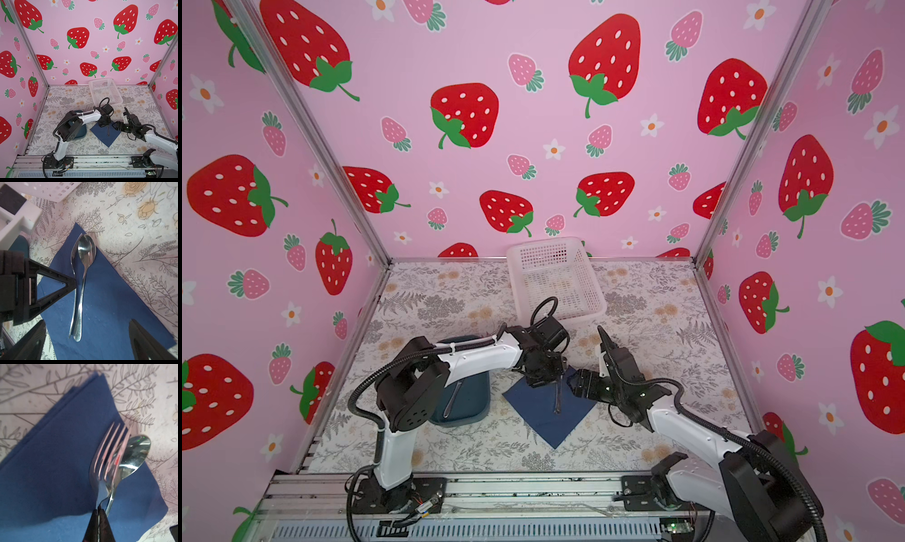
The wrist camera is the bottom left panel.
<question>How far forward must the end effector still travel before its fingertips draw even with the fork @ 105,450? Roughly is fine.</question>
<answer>0.01 metres along the approach axis.</answer>
